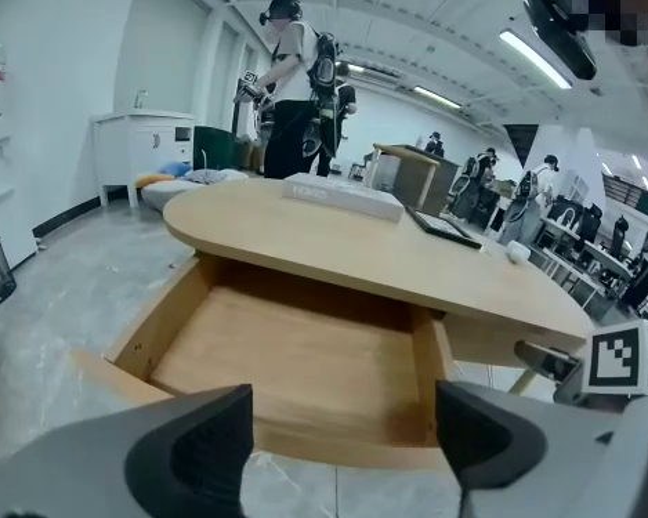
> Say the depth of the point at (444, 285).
0.240 meters
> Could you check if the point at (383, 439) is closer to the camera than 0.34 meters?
yes
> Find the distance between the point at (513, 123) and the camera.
3.436 meters
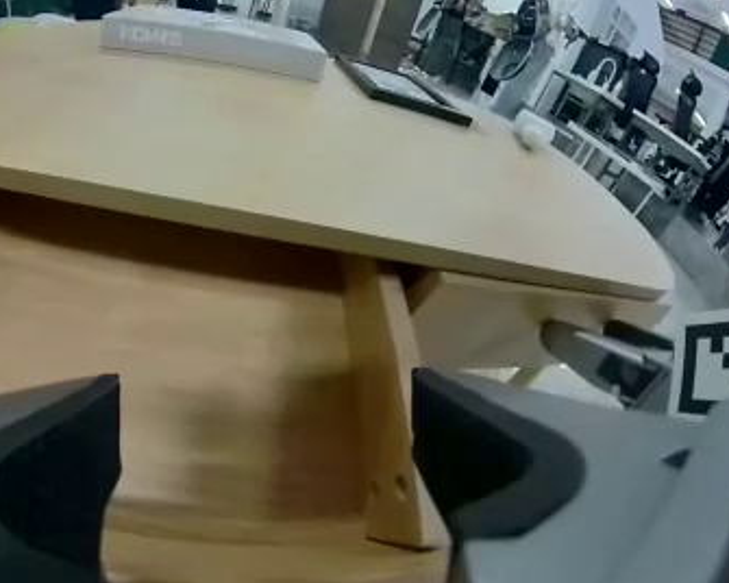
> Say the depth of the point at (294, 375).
0.226 meters
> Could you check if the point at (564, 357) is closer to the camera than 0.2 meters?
no
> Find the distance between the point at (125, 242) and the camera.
0.212 meters
